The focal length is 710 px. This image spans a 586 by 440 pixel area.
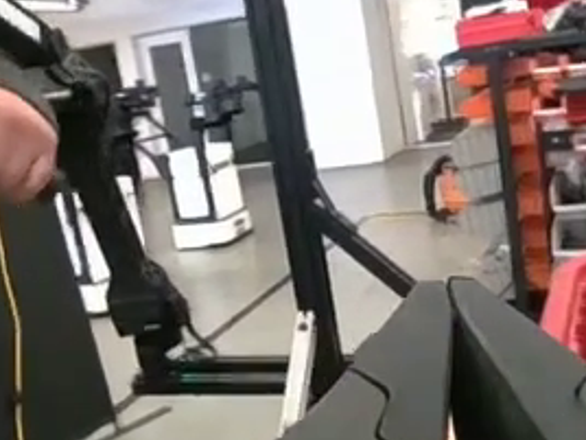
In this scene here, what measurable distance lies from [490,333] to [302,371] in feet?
2.486

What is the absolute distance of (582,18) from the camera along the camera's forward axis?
2.299 metres

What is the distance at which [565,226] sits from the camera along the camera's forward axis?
91.07 inches

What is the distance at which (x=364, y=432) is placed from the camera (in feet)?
0.199

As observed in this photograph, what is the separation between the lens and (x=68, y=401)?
285.6cm

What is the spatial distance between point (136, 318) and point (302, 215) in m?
0.288

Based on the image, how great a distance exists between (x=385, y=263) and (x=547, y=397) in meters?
0.732

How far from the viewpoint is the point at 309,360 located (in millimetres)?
832

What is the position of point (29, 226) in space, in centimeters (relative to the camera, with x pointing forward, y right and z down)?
(275.3, -96.7, 2.0)

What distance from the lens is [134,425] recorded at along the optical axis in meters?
2.997

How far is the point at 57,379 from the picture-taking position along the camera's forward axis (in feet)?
9.260

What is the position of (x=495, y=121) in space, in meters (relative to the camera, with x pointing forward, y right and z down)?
(2.547, 0.753, -0.365)

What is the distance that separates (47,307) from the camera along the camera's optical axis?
2.796m

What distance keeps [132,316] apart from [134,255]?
0.093m

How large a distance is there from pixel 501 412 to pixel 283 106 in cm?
71.9

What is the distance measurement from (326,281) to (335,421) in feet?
2.570

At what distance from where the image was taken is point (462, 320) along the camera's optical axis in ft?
0.285

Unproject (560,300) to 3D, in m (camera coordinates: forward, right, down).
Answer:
(0.505, 0.198, 0.060)
